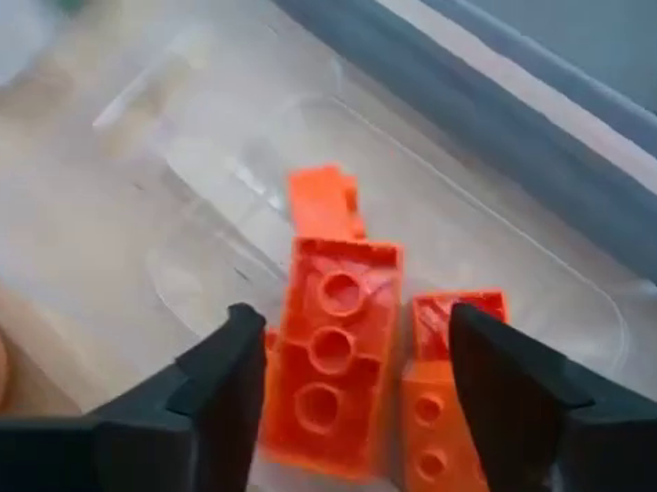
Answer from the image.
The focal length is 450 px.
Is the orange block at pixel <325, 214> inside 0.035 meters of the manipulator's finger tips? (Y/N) N
